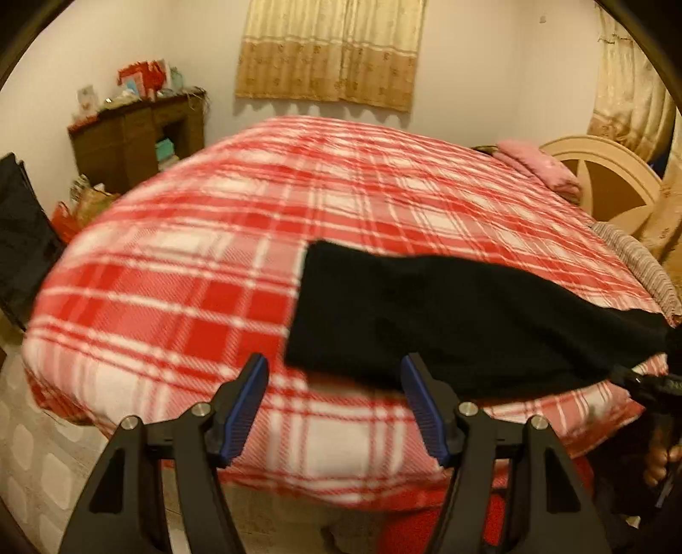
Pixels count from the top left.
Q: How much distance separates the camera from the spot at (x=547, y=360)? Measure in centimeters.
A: 19.3
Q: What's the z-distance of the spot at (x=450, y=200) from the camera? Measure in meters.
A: 0.450
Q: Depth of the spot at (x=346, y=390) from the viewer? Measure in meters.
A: 0.164
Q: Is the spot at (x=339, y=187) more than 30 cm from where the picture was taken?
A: yep
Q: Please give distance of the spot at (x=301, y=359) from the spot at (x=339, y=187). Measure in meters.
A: 0.327
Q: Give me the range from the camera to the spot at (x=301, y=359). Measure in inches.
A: 6.4
